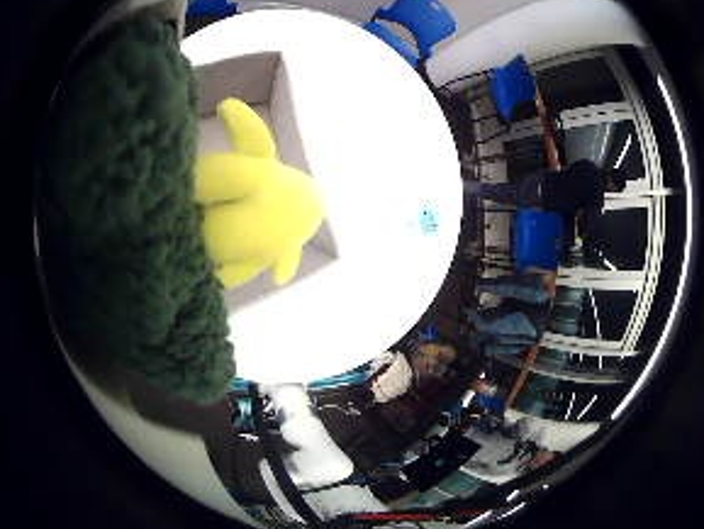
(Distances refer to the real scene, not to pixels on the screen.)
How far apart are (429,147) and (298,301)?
0.592 m

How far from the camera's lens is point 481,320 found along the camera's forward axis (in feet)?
3.905

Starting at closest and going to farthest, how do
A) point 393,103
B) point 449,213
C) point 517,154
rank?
point 393,103 → point 449,213 → point 517,154

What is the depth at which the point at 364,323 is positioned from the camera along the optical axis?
50.0 centimetres

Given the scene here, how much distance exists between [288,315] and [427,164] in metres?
0.578

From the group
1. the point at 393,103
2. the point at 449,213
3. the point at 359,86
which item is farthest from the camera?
the point at 449,213

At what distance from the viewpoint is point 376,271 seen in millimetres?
483

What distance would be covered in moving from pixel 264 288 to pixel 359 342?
359mm

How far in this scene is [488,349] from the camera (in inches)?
48.70

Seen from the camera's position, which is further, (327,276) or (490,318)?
(490,318)

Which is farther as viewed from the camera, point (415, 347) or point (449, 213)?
point (415, 347)

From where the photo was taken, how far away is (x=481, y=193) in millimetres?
1360

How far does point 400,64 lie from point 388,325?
34.23 inches

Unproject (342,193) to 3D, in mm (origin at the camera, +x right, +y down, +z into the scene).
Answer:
(-24, -160, 391)

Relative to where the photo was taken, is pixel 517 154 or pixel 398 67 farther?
pixel 517 154

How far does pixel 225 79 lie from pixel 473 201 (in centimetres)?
246.6

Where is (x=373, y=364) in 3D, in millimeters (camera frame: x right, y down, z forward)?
(144, 723, 1251)

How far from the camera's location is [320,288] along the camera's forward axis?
16.55 inches

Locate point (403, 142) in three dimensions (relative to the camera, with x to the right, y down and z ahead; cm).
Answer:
(14.8, -34.4, 42.4)

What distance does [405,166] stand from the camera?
1.472ft

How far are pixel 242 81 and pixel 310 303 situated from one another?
454mm

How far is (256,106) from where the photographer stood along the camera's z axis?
0.242m

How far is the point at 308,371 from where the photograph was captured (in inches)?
17.87
